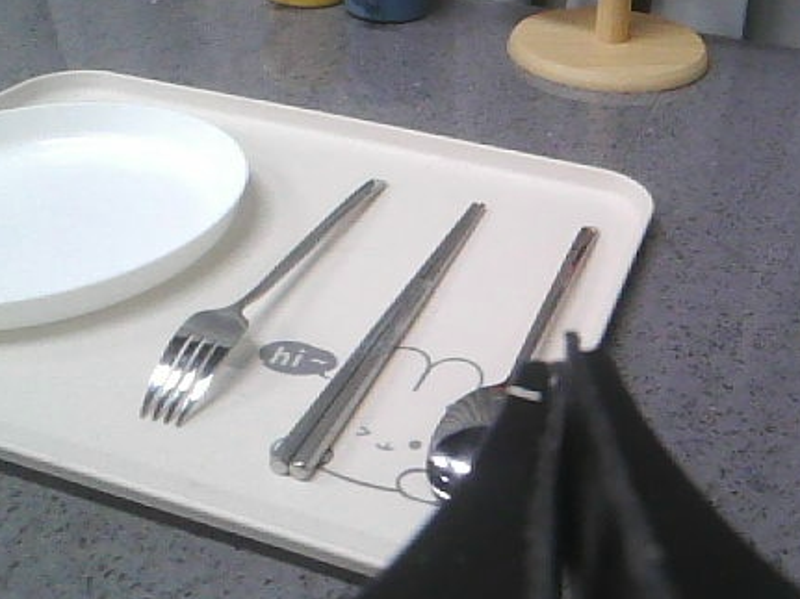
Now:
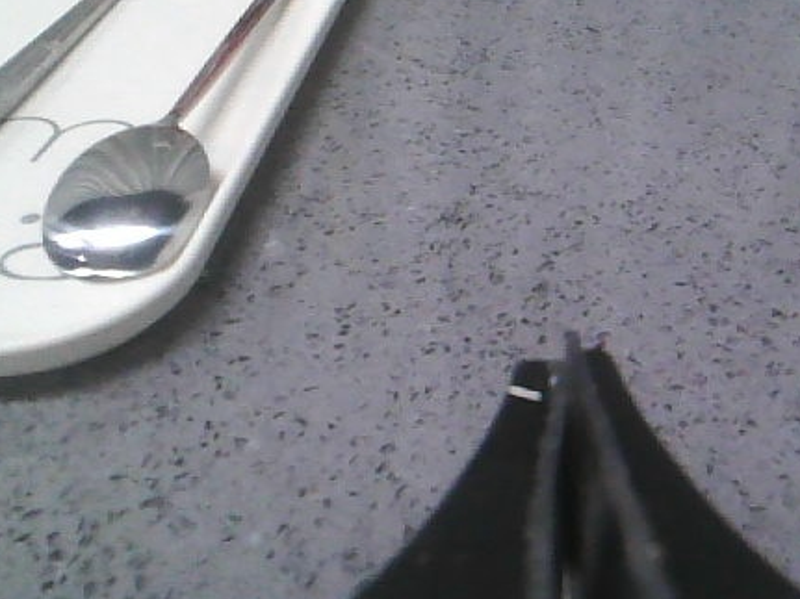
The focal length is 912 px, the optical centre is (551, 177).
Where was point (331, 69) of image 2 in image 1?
[619, 329]
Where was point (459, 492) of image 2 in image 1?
on the gripper
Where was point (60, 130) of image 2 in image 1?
[431, 364]
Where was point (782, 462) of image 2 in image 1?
out of view
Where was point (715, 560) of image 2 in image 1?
on the gripper
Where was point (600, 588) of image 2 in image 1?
on the gripper
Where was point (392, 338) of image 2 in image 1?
out of view
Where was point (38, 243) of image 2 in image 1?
[422, 469]
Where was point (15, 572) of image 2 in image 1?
out of view
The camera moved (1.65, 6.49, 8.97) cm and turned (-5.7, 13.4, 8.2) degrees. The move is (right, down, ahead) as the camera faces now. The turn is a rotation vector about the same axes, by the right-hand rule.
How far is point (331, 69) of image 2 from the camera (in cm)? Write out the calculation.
In image 1: (619, 329)
Lens distortion: small
Without the rotation = (619, 329) rotated by (5.7, -13.4, -8.2) degrees = (420, 242)
Parallax in y = 242 - 69 = 173 px
Pixels from centre = 242 - 177 = 65 px
Depth = (focal length * move down - pixels from centre * move ahead) / parallax = (912 * 6.49 - 65 * 8.97) / 173 = (5918.88 - 583.05) / 173 = 5335.83 / 173 = 30.8 cm
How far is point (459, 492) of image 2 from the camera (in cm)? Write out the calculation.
In image 1: it moves with the camera, so can't triangulate
Estimated depth ~ 8.2 cm
